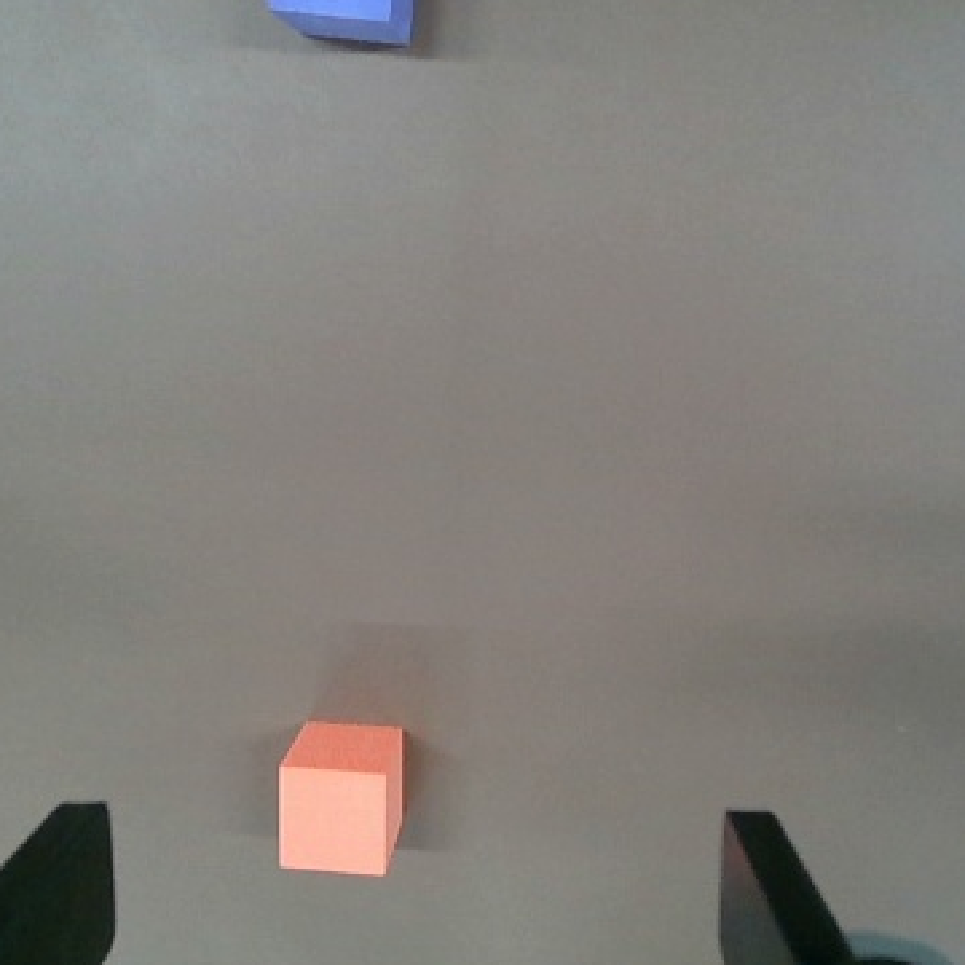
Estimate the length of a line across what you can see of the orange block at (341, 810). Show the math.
Real size ≈ 8.3 cm
Endpoints: (341, 725), (341, 872)
Apparent size = 872 - 725 = 147 px
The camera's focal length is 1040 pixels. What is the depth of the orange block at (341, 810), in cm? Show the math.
Depth = focal length * real size / apparent size = 1040 * 8.3 / 147 = 58.7 cm
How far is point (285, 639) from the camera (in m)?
0.622
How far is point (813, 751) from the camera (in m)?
0.612
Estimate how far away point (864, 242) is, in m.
0.551
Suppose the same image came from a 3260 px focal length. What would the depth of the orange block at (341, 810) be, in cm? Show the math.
Depth = focal length * real size / apparent size = 3260 * 8.3 / 147 = 184.1 cm
